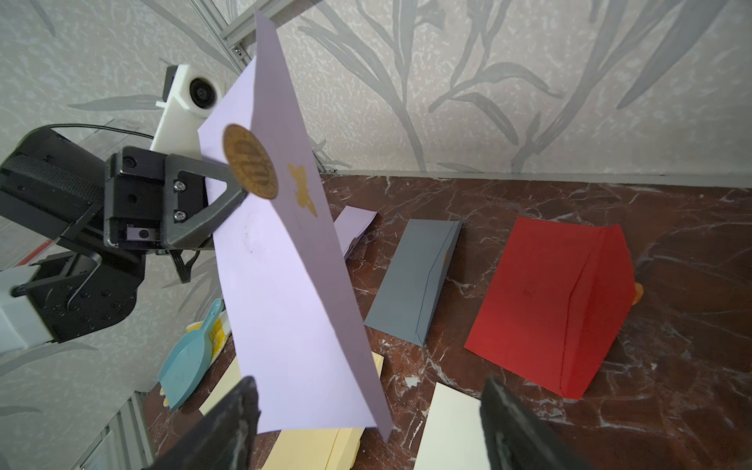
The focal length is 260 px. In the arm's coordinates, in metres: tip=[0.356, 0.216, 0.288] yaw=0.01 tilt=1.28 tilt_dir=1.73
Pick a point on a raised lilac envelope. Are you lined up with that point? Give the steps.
Raised lilac envelope: pixel (285, 285)
Going straight down, the gripper lands: below the picture
Error right in the picture ~ -0.050 m
Error up in the picture ~ 0.055 m
Picture right, in the arm's axes = (cos(yaw), sin(yaw)) = (cos(0.01), sin(0.01)) = (1.000, 0.010)
Picture up, in the arm's axes = (-sin(yaw), cos(yaw)) = (-0.010, 1.000)
Move = error right * picture right + error up * picture up = -0.050 * (1.000, 0.010) + 0.055 * (-0.010, 1.000) = (-0.051, 0.054) m
Goal = tip + move = (0.356, 0.216) + (-0.051, 0.054) = (0.305, 0.270) m
Length of the move = sqrt((-0.051)**2 + 0.054**2) = 0.074 m
Lined up (within 0.02 m)? 0.074 >= 0.02, so no
